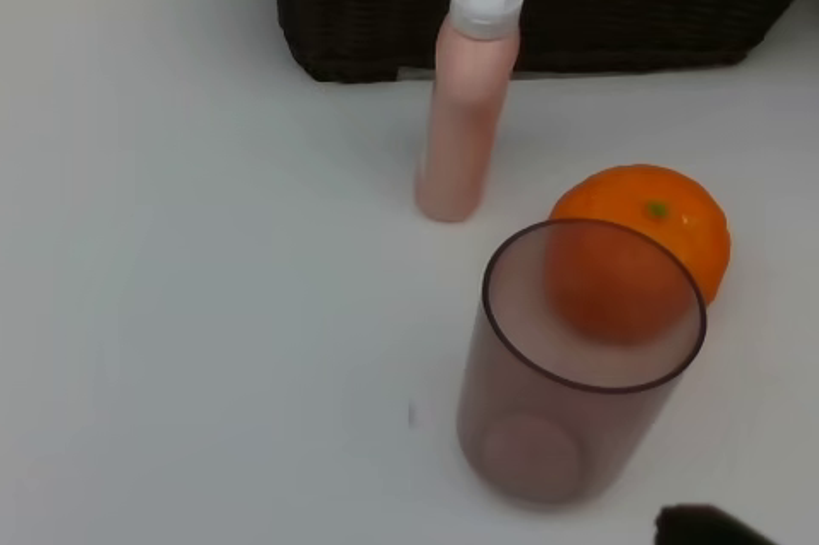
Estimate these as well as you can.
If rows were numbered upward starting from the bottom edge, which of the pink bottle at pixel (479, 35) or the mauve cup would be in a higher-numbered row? the pink bottle
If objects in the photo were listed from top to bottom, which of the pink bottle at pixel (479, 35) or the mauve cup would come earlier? the pink bottle
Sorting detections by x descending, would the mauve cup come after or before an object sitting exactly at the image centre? before
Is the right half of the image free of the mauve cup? no
